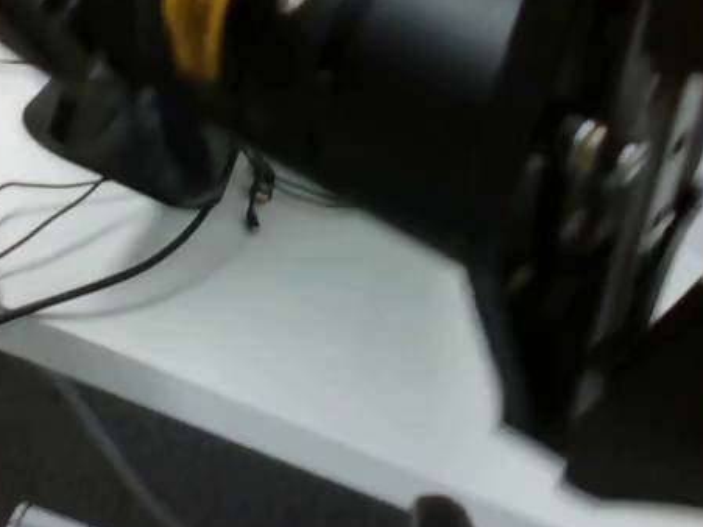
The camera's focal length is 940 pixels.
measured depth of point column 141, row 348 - 59.3 centimetres
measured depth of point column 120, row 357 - 58.6 centimetres
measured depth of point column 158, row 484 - 151.4 centimetres
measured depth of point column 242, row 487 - 143.4 centimetres
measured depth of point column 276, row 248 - 75.2 centimetres
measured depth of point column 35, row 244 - 63.8 centimetres
